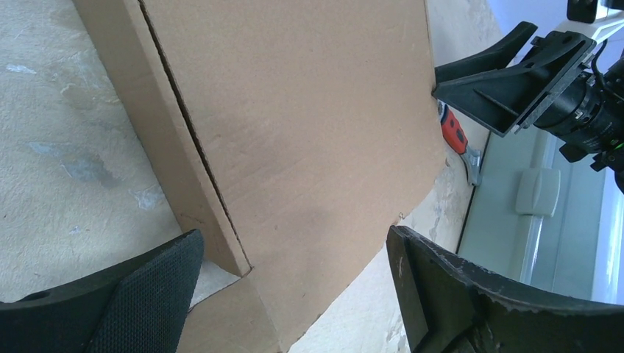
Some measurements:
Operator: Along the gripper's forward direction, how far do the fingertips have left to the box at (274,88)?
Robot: The box at (274,88): 0.071 m.
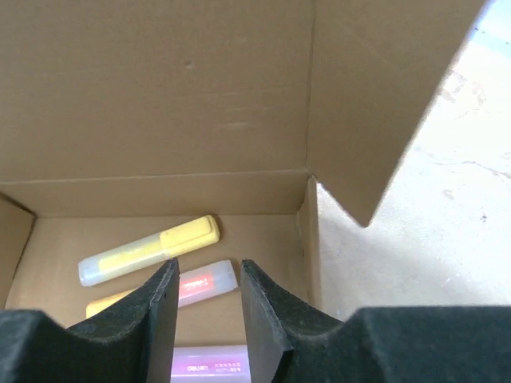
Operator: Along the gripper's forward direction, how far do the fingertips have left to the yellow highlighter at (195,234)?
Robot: The yellow highlighter at (195,234): 0.080 m.
